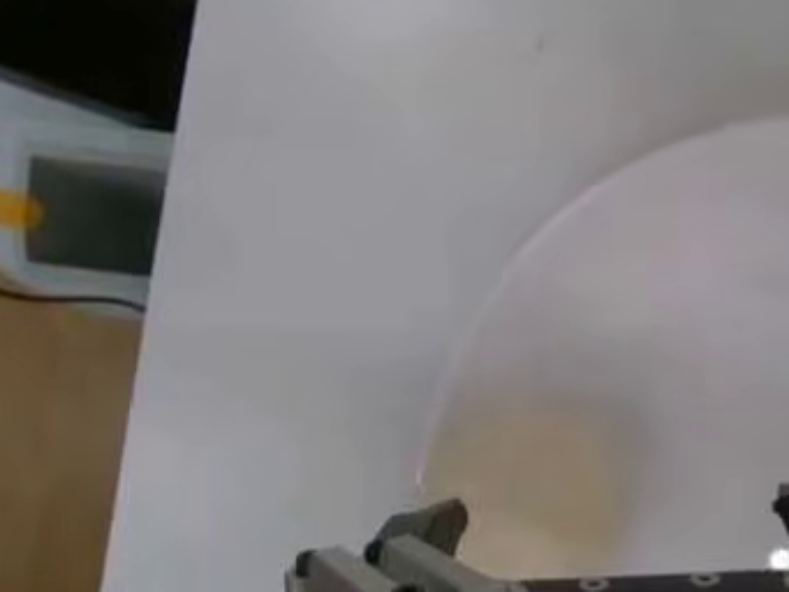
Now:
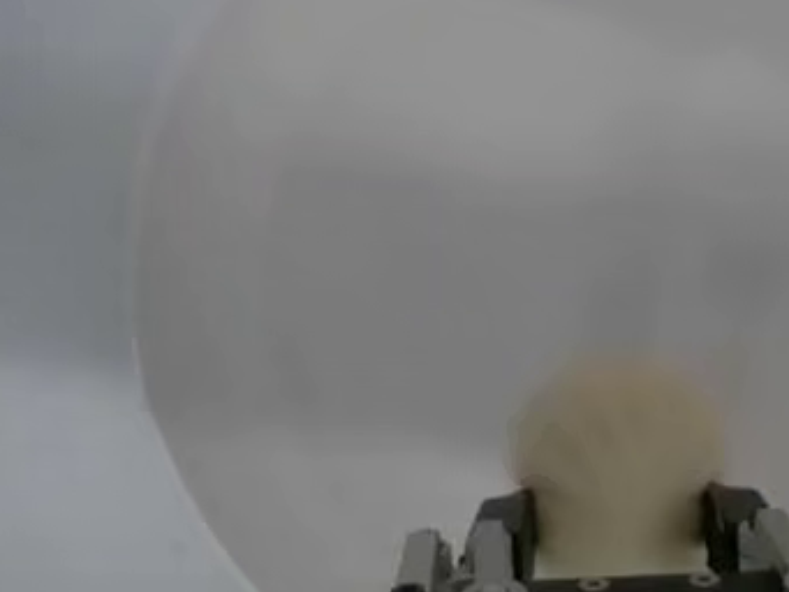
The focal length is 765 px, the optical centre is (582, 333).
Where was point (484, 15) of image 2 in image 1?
[684, 306]
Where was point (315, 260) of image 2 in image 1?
[545, 523]
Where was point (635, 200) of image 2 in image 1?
out of view
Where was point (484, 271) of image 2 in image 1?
[688, 530]
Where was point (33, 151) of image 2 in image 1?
[318, 434]
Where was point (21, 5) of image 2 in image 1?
[309, 316]
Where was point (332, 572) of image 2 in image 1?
out of view
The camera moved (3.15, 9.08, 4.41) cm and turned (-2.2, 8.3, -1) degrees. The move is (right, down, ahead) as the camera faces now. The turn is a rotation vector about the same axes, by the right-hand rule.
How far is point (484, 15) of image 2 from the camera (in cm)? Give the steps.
Same point in image 1: (684, 306)
Lens distortion: small
With the camera's turn undone = (684, 306) rotated by (2.2, -8.3, 1) degrees = (573, 278)
Disparity in y = 278 - 15 = 263 px
Pixels from centre = 278 - 333 = -55 px
Depth = (focal length × move down - pixels from centre × move ahead) / disparity = (765 × 9.08 - (-55) × 4.41) / 263 = (6946.2 - (-242.55)) / 263 = 7188.75 / 263 = 27.3 cm
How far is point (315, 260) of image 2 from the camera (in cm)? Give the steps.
Same point in image 1: (545, 523)
Lens distortion: small
With the camera's turn undone = (545, 523) rotated by (2.2, -8.3, 1) degrees = (430, 494)
Disparity in y = 494 - 260 = 234 px
Pixels from centre = 494 - 333 = 161 px
Depth = (focal length × move down - pixels from centre × move ahead) / disparity = (765 × 9.08 - 161 × 4.41) / 234 = (6946.2 - 710.01) / 234 = 6236.19 / 234 = 26.7 cm
